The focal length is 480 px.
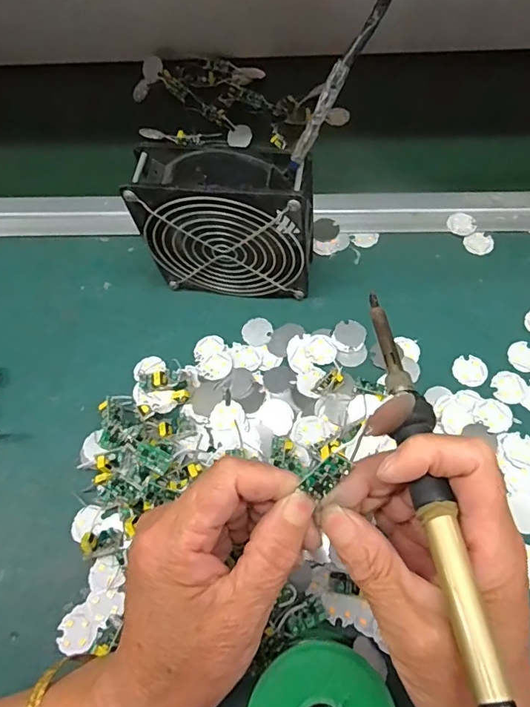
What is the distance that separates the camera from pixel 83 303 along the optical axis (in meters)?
0.41

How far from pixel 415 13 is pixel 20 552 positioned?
0.56 metres

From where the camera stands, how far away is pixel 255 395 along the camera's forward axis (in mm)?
345

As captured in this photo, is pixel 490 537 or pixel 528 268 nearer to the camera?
pixel 490 537

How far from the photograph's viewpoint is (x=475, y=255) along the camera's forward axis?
0.39 metres

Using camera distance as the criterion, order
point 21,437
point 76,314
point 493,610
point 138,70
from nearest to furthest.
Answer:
point 493,610
point 21,437
point 76,314
point 138,70

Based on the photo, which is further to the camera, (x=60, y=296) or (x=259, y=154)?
(x=60, y=296)

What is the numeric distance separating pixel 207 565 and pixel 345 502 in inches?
2.52

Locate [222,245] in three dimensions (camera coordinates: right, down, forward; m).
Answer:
(-0.030, -0.077, 0.337)

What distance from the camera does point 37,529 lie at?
334 mm

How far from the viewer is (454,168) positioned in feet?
1.51

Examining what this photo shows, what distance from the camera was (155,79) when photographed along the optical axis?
19.94 inches

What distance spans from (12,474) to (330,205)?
32.9 cm

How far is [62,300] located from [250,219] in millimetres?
194

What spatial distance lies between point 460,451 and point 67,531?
26.6 centimetres

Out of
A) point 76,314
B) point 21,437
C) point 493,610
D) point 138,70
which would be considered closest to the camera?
point 493,610

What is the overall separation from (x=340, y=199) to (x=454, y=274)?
0.12 metres

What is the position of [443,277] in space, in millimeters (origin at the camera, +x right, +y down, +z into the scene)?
(146, -62, 383)

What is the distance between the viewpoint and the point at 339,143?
0.47m

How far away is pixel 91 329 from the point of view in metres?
0.39

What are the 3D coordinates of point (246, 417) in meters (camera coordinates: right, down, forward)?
(-0.013, 0.044, 0.336)

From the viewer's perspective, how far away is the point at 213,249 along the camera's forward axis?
1.115 ft
